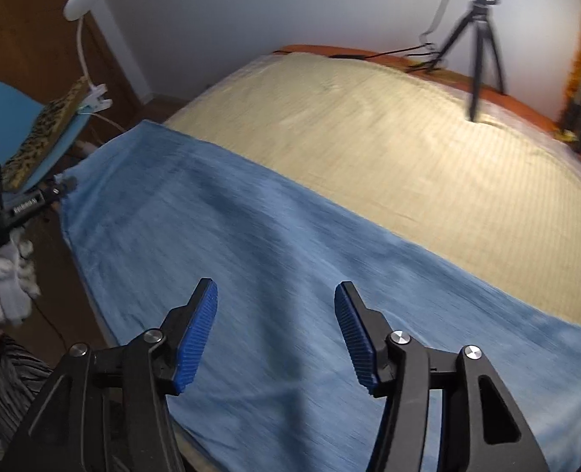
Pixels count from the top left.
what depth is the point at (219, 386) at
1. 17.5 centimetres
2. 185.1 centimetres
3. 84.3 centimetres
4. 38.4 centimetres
1.
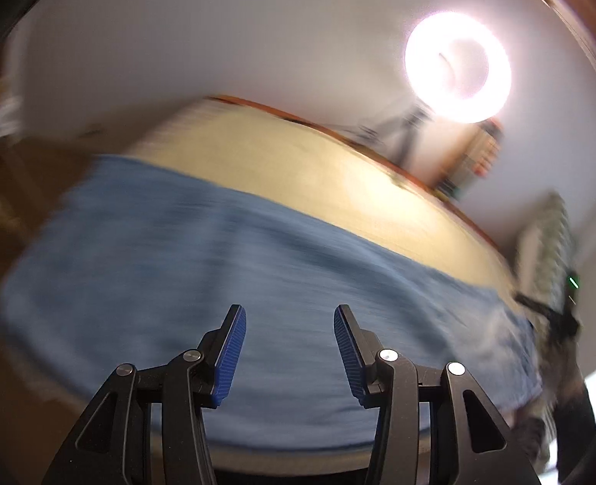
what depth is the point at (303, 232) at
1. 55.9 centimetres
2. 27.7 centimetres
2.
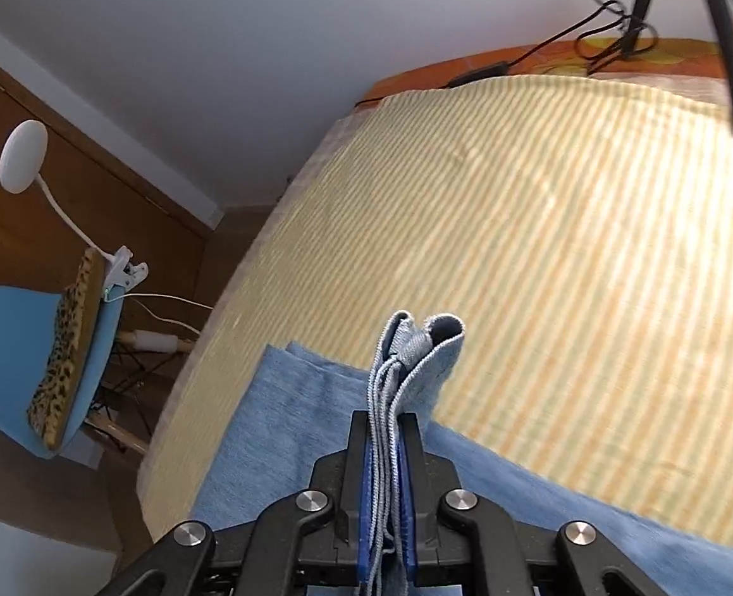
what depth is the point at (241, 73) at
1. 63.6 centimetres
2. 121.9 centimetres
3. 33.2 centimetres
1.
